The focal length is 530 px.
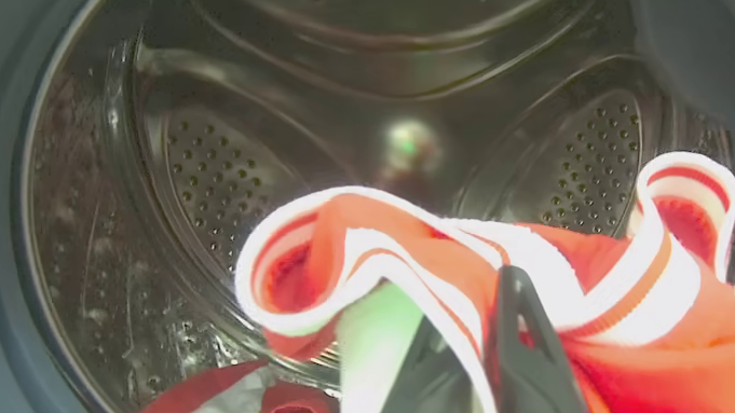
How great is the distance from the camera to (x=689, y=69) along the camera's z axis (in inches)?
6.92

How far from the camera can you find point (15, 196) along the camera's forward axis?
24.0cm

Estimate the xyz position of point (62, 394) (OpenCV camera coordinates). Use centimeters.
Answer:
(-13.5, 8.4, 26.8)

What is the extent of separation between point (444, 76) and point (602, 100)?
0.453 feet

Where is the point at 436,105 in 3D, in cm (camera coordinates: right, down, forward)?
(5.6, -8.5, 44.0)

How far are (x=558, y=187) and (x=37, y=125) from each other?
0.39 metres

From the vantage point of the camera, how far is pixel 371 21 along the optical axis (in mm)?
419

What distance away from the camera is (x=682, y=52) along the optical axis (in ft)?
0.57

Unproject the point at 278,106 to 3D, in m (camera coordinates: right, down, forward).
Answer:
(-0.074, -0.086, 0.475)

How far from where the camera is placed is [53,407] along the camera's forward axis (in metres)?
0.26

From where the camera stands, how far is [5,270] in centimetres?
24.2

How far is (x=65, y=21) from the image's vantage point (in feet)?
0.70

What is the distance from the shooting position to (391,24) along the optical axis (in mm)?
416

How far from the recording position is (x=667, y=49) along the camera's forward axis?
17.9 cm
